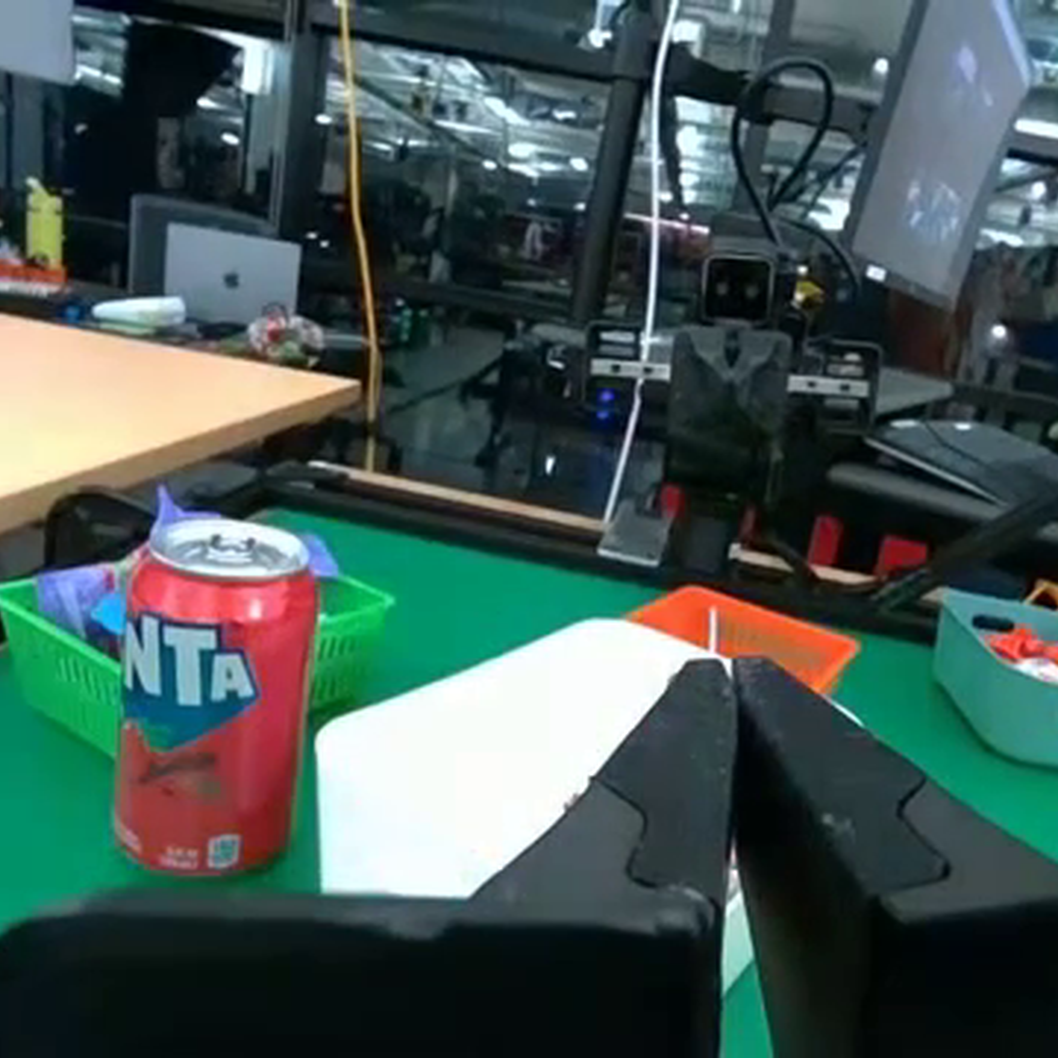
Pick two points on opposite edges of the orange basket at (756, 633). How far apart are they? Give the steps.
Real size ≈ 11.3 cm
Edge pixels: (662, 600), (841, 667)
Apparent size = √((841 - 662)² + (667 - 600)²) = 191 px
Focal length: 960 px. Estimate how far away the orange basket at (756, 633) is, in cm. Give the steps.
Depth = focal length · real size / apparent size = 960 · 11.3 / 191 = 56.8 cm
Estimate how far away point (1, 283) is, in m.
2.08
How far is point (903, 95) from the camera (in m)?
1.01
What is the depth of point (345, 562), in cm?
69.6
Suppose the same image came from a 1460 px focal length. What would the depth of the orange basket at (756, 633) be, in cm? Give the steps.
Depth = focal length · real size / apparent size = 1460 · 11.3 / 191 = 86.4 cm
